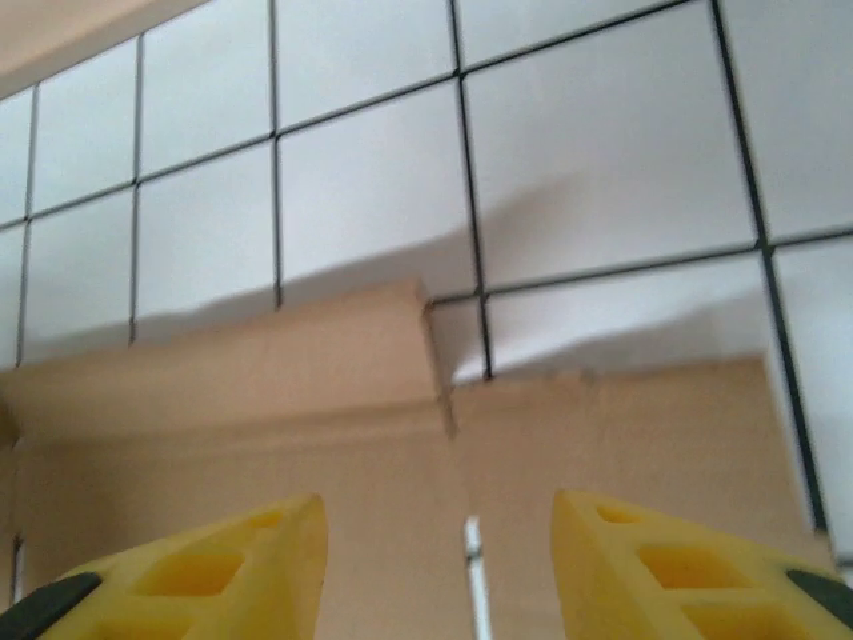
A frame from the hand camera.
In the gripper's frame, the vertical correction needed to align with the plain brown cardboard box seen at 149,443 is 10.3 centimeters down.
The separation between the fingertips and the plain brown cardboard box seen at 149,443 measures 23.2 centimeters.
